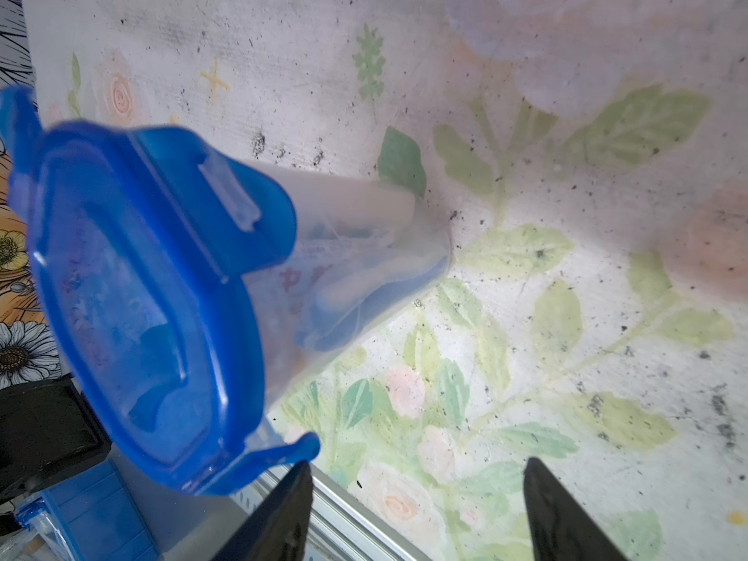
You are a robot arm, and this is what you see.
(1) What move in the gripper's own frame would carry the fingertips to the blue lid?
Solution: 2.5 inches left, 2.8 inches up, 0.3 inches forward
